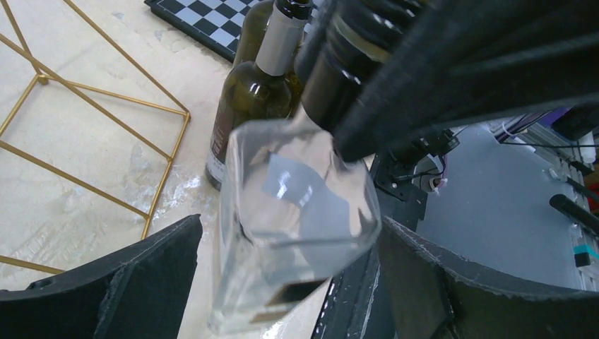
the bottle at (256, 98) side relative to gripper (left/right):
Left.
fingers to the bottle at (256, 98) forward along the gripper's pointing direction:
159 mm.
